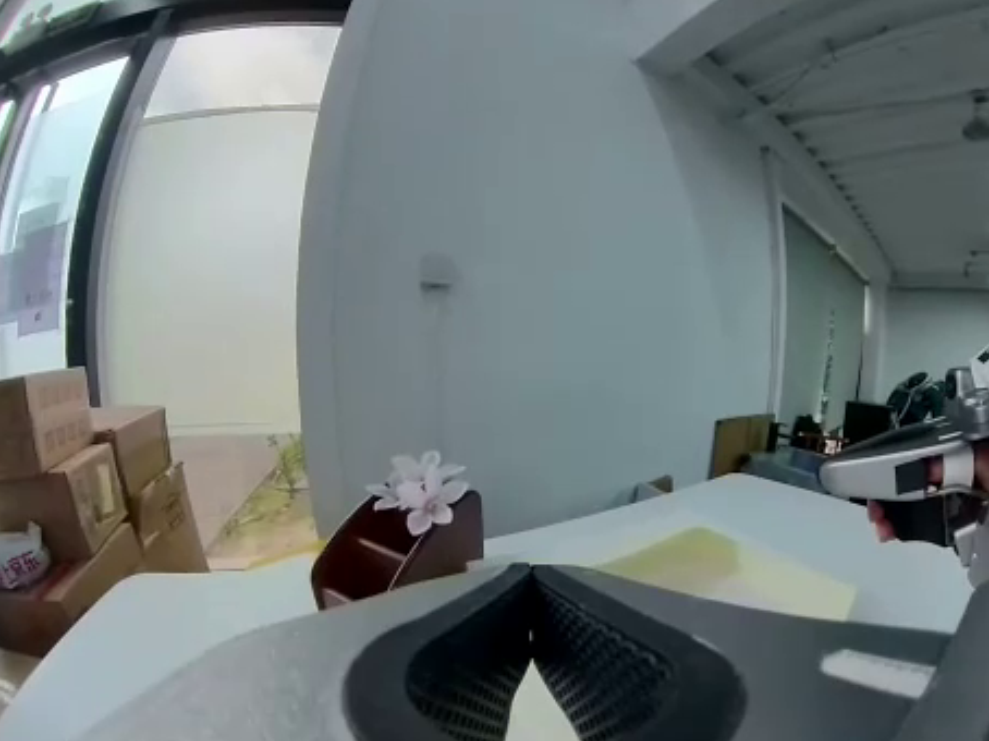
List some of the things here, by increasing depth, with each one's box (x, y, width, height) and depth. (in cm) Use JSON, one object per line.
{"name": "white flower", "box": [366, 451, 102, 85], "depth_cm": 29.7}
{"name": "yellow paper sheet", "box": [595, 527, 261, 94], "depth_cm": 35.7}
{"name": "cardboard box", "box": [708, 414, 65, 65], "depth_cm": 155.1}

